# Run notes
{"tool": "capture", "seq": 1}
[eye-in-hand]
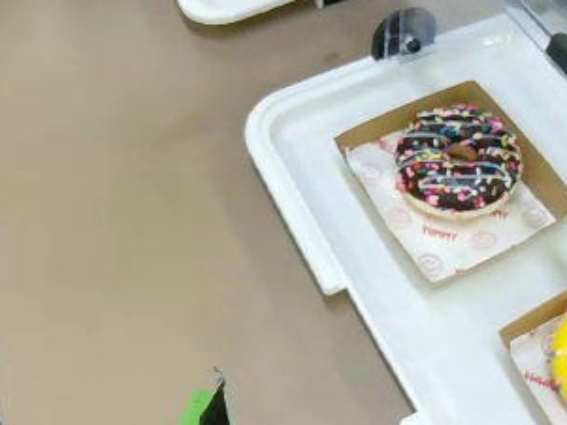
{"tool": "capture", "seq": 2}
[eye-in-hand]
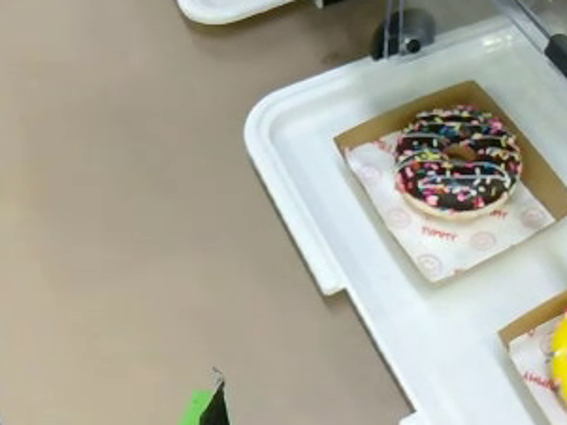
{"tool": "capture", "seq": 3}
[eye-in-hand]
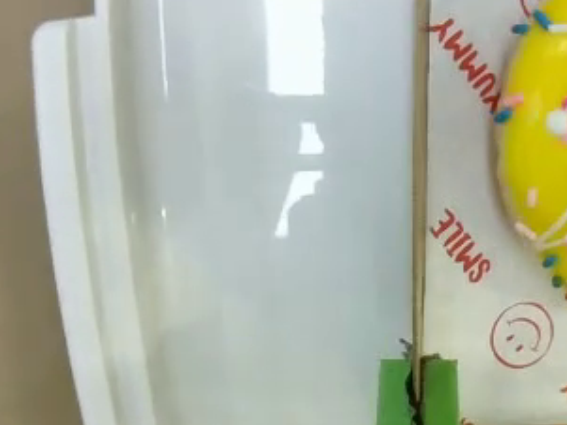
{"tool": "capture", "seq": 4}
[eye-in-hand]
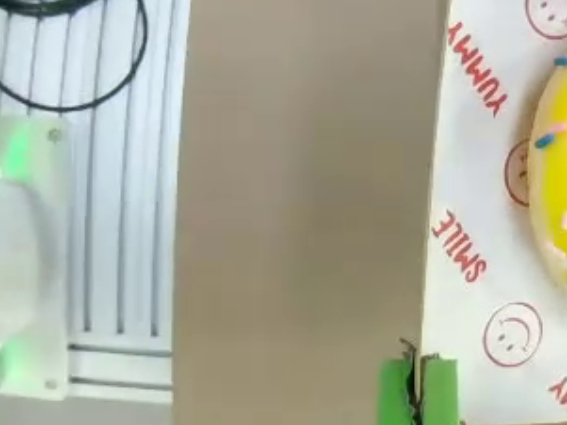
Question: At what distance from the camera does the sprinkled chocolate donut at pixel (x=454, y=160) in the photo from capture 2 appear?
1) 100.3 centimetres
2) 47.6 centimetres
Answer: 2

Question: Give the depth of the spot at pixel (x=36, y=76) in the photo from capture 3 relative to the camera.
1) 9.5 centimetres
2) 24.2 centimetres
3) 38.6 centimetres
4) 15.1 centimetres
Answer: 4

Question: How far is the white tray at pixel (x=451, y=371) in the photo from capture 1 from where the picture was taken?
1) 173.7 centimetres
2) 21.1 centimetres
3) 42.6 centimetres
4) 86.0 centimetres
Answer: 3

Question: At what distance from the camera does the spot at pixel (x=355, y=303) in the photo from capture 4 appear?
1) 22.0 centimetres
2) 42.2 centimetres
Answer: 2

